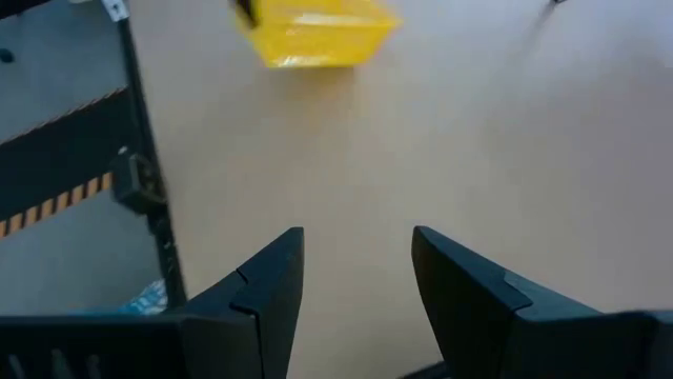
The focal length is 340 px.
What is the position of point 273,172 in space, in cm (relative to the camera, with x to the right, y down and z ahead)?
(-6.4, -1.9, 36.1)

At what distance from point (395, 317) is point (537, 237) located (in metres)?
0.143

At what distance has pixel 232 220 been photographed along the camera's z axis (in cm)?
34.4

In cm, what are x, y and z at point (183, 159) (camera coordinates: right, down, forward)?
(-17.0, -3.4, 38.3)

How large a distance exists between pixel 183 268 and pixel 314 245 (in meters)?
0.131

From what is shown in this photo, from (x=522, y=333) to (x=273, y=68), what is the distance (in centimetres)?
41.6

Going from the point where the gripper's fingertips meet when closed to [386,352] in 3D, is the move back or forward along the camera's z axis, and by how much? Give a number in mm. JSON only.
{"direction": "forward", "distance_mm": 168}

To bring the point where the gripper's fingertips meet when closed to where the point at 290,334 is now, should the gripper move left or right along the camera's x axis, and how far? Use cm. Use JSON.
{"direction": "left", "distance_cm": 2.2}

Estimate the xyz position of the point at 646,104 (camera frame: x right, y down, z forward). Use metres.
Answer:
(0.308, -0.084, 0.334)

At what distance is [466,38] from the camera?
399 mm

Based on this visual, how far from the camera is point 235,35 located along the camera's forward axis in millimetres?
455

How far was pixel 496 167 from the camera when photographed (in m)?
0.329

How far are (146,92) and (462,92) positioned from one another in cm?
38.5

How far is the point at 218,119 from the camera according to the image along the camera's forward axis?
400 millimetres

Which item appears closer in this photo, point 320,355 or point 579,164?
point 320,355

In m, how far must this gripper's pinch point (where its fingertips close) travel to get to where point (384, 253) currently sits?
0.208

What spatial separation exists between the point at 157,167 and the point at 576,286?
1.402ft

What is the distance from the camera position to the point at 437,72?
38.5cm

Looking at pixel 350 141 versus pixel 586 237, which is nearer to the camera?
pixel 586 237

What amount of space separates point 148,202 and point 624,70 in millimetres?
505

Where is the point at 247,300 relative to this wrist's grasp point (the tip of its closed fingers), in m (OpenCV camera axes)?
(-0.026, 0.001, -0.048)

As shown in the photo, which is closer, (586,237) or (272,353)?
(272,353)

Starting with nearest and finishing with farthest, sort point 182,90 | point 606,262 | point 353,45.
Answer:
1. point 606,262
2. point 353,45
3. point 182,90

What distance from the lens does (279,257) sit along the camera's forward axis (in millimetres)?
81

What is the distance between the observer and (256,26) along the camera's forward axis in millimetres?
306

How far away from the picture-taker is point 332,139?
0.368m

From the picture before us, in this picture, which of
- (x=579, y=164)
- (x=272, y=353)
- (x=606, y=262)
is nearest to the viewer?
(x=272, y=353)
